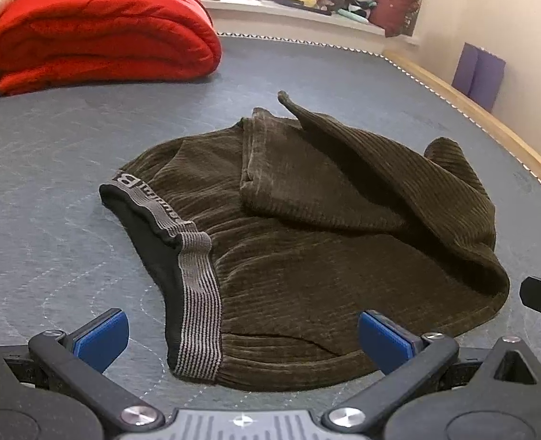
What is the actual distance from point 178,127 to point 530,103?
1.374m

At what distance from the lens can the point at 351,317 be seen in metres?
0.376

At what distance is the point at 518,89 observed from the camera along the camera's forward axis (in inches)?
46.18

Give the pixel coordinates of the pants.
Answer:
(304, 242)

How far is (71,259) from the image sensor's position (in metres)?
0.379

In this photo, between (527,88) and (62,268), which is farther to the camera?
(527,88)

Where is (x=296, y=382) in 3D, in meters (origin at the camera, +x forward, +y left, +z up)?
(0.319, -0.026, -0.157)

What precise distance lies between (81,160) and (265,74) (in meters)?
0.665

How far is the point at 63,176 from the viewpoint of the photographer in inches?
19.53

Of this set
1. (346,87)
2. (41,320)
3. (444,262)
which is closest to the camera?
(41,320)

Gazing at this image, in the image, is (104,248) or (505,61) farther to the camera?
(505,61)

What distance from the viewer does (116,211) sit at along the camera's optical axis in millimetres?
445

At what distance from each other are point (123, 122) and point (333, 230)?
472 millimetres

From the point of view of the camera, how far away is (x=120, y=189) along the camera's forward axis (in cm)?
43.8

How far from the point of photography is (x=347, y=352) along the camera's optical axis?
1.137 feet

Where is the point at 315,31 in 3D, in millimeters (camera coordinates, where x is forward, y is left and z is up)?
(1507, -223, 890)

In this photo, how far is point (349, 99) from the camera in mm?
980

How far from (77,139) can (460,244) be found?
0.653 m
